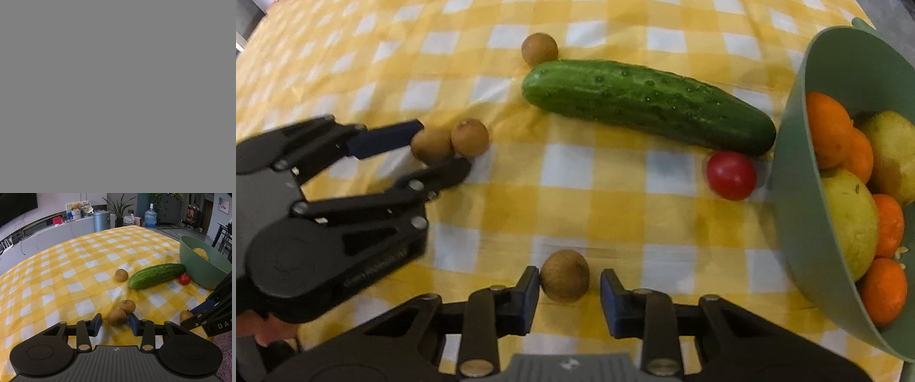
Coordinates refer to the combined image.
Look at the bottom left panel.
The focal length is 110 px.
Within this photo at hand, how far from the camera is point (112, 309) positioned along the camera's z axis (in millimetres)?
177

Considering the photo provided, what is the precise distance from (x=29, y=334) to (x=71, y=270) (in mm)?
177

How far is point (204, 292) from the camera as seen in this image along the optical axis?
202 millimetres

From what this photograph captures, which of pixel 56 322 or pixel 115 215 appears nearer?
pixel 56 322

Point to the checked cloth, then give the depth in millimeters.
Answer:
(72, 274), 239 millimeters

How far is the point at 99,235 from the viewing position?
1.376 feet

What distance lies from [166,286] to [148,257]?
0.11m

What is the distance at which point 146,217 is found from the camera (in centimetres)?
191.1

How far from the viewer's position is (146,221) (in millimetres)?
1976

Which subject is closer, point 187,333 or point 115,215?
point 187,333

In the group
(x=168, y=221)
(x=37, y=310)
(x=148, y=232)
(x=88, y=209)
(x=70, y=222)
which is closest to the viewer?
(x=37, y=310)

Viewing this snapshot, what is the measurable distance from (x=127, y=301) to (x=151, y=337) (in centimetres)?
9.6

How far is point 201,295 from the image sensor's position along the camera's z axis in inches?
7.71

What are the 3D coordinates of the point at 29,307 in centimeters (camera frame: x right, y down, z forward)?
(-18.2, 3.8, 16.9)

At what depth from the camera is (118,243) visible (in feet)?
1.16

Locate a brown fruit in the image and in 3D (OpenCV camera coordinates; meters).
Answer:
(117,317), at (0.001, 0.038, 0.144)

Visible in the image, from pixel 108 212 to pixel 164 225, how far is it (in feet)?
6.38

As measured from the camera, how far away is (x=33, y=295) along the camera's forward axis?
19.1 cm

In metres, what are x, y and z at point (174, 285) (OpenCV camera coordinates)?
(0.128, -0.010, 0.218)
